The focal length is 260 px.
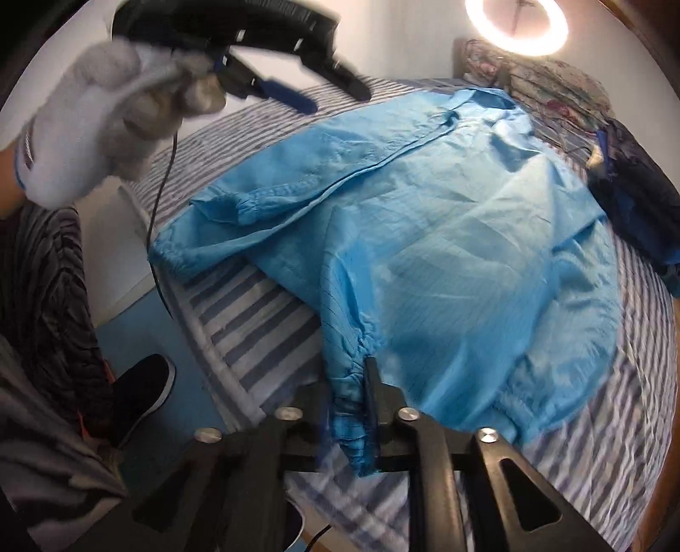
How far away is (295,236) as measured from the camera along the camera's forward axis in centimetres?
22.9

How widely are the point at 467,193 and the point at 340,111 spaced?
1.026ft

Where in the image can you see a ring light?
(517, 26)

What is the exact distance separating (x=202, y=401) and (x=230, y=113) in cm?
67.3

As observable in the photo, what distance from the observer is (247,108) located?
47.2cm

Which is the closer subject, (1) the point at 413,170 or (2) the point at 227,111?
(1) the point at 413,170

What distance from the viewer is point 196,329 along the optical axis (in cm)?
19.9

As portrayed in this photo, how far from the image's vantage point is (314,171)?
26.9cm

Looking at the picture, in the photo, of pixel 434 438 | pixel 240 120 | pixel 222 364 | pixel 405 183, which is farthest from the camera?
pixel 240 120

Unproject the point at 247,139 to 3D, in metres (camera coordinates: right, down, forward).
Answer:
(-0.153, -0.253, 0.360)

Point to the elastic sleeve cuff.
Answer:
(348, 407)

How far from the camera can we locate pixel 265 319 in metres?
0.199

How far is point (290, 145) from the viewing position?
0.306 meters

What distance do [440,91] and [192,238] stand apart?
0.789m

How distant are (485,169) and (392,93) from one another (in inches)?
15.40

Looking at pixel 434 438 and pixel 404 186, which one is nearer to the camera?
pixel 434 438

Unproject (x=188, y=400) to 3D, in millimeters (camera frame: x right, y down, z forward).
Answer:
(-361, 253, 507)

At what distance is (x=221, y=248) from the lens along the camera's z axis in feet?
0.706

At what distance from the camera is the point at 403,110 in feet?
1.292
